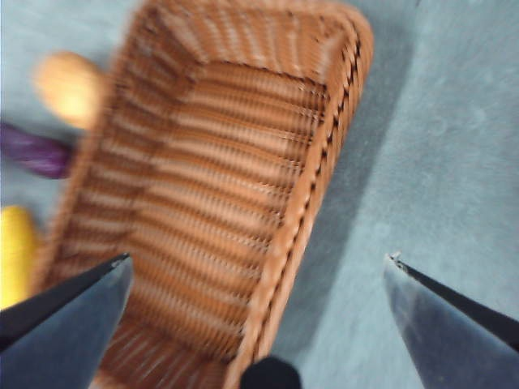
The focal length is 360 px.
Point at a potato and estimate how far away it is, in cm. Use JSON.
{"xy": [69, 88], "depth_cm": 30.7}
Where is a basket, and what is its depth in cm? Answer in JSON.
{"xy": [220, 195], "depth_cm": 30.2}
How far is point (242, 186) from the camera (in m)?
0.297
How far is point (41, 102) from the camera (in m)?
0.384
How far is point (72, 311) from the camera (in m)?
0.090
